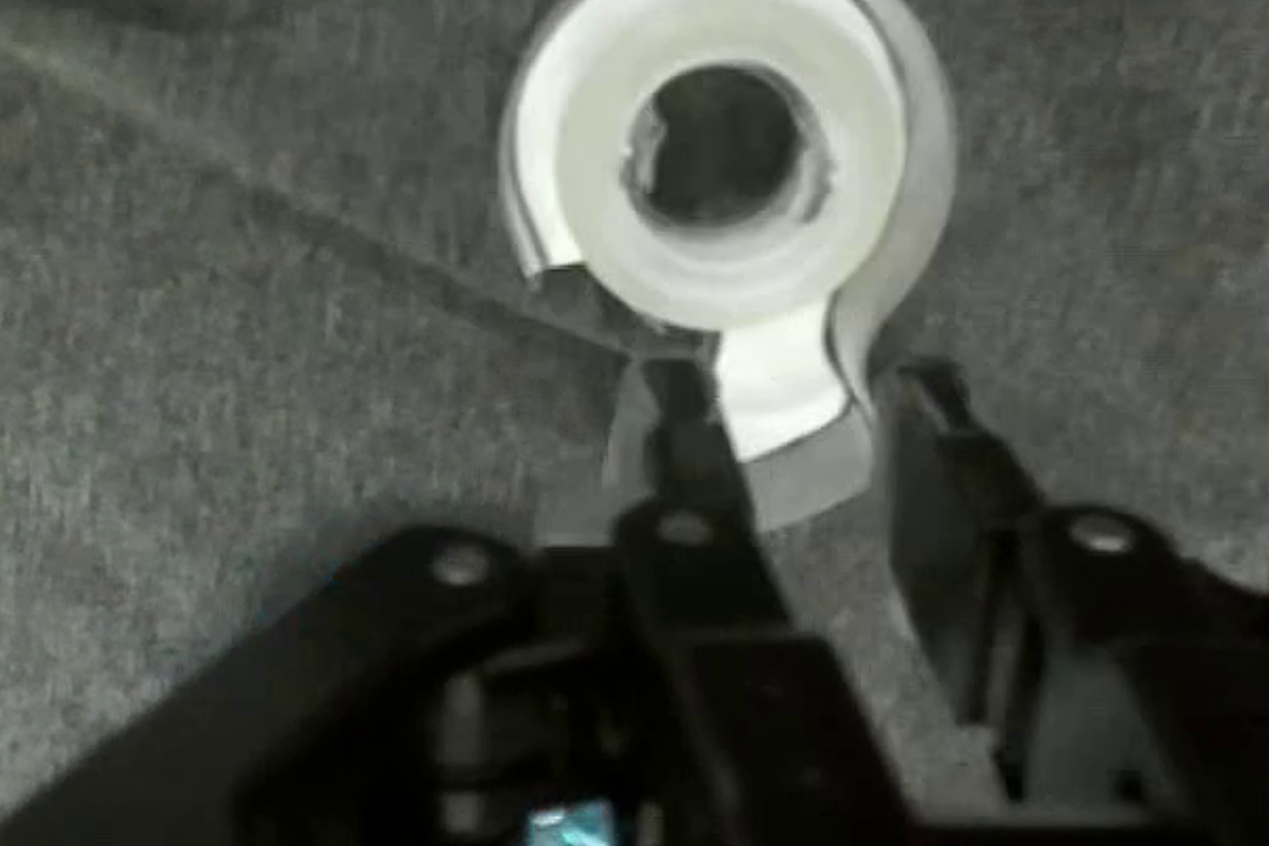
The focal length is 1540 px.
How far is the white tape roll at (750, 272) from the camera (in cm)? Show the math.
Real size ≈ 5.5 cm
Edge pixels: (638, 317), (929, 39)
Size in pixels = √((929 - 638)² + (317 - 39)²) = 402 px
Distance = focal length · real size / size in pixels = 1540 · 5.5 / 402 = 21.1 cm
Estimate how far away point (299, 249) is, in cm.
23.2
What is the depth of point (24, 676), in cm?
26.4
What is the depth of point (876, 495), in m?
0.244
